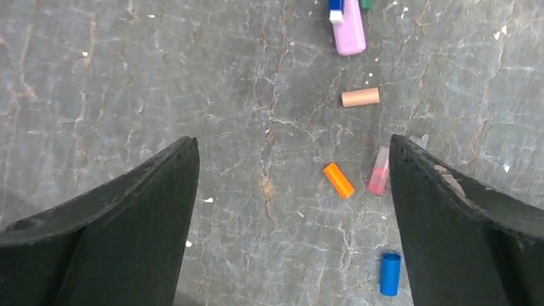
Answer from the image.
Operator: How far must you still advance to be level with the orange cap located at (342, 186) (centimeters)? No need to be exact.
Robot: I'd say 8 centimeters.
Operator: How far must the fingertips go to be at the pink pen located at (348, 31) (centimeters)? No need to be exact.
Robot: Looks like 20 centimeters.
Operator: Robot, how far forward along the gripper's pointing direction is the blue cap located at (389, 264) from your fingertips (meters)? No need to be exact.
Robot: About 0.02 meters, forward only.
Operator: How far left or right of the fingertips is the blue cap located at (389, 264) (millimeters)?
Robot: Roughly 78 millimeters to the right.
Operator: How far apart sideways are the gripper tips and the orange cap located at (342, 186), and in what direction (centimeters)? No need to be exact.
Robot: Close to 4 centimeters to the right.
